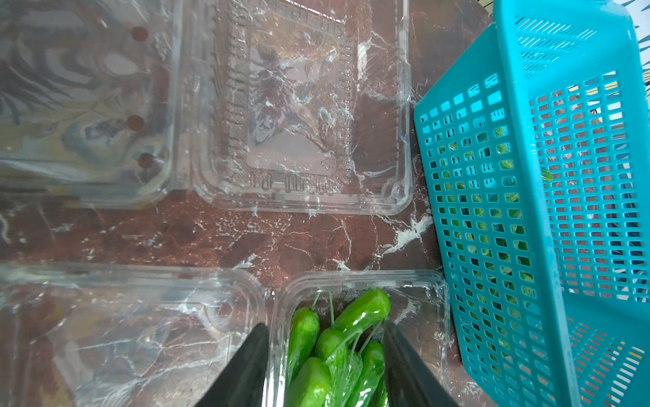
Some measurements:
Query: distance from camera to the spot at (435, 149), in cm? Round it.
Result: About 22cm
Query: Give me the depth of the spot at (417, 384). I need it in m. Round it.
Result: About 0.06m
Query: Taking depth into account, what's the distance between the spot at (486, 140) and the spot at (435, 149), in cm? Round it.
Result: About 5cm
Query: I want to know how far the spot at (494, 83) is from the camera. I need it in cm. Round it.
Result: About 15cm
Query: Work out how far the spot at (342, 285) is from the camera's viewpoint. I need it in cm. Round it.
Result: About 19cm
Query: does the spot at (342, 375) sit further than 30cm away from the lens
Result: No
